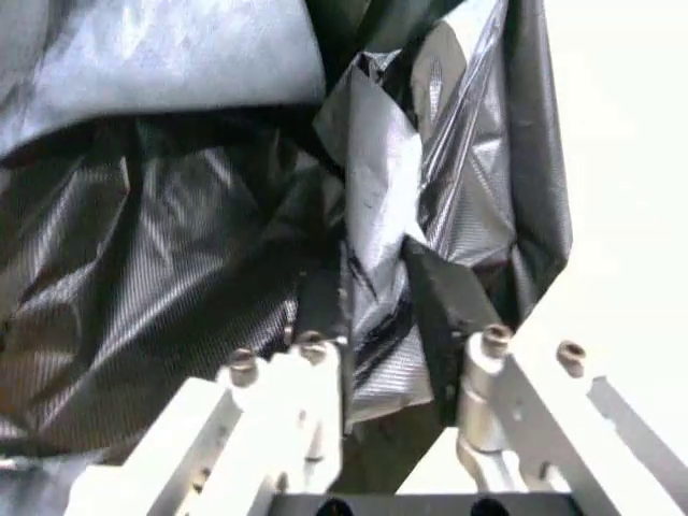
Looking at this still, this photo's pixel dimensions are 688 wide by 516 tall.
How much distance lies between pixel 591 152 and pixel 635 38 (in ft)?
0.179

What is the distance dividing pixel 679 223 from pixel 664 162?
1.17 inches

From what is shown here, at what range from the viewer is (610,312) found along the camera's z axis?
0.224 metres

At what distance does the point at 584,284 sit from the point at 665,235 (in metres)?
0.051

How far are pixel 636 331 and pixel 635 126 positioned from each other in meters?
0.098

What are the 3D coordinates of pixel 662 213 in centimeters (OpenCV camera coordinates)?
(20.2, -2.2, 21.5)

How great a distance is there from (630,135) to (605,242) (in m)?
0.051

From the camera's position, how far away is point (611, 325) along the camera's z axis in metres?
0.225

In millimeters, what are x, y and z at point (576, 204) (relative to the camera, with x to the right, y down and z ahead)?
(153, -27, 223)

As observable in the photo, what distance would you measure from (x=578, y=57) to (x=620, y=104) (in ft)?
0.111

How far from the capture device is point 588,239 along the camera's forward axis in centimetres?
22.4

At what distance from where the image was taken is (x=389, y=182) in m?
0.130

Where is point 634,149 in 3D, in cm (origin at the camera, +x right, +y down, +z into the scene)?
(18.5, -5.2, 21.5)

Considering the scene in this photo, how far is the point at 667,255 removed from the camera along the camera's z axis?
0.217m

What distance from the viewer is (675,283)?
0.217 meters

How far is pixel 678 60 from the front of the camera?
20.8 cm

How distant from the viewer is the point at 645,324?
222mm

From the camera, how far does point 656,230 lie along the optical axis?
0.217 m
